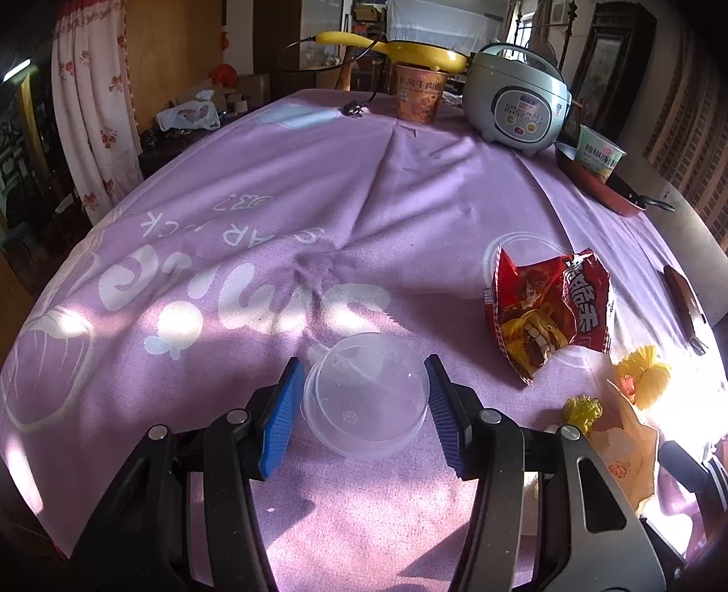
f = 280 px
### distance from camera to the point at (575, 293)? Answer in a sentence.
The point at (575, 293) appears at a camera distance of 15.1cm.

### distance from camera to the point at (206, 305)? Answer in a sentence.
The point at (206, 305) appears at a camera distance of 15.9cm.

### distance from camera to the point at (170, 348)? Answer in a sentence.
The point at (170, 348) appears at a camera distance of 13.7cm.

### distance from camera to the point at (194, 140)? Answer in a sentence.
The point at (194, 140) appears at a camera distance of 121.0cm.

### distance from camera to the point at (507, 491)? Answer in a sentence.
The point at (507, 491) appears at a camera distance of 4.5cm.

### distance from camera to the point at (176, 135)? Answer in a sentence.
The point at (176, 135) appears at a camera distance of 123.2cm.

